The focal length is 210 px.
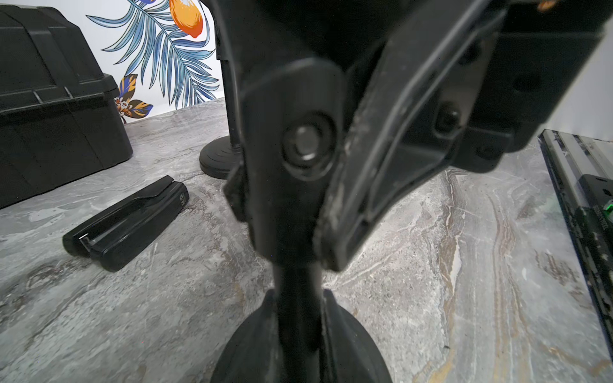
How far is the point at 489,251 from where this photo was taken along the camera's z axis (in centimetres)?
21.5

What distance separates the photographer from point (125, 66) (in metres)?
0.459

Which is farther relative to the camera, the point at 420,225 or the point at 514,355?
the point at 420,225

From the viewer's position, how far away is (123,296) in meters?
0.173

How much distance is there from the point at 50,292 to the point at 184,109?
44.7 centimetres

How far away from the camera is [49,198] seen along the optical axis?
0.853 feet

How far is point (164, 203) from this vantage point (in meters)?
0.227

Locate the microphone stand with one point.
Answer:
(296, 295)

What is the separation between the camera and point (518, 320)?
6.48 inches

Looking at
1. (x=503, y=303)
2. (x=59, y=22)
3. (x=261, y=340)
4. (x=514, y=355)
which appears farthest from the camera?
(x=59, y=22)

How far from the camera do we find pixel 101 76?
283mm

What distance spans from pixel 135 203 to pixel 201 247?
8.4cm

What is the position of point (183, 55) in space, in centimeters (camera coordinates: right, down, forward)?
(-29.8, -29.6, 53.8)

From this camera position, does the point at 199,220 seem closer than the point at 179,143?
Yes

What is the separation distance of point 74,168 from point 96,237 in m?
0.162

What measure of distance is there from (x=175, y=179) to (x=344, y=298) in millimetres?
262

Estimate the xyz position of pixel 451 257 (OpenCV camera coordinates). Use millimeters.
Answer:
(146, 69, 209)

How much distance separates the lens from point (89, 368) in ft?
0.449
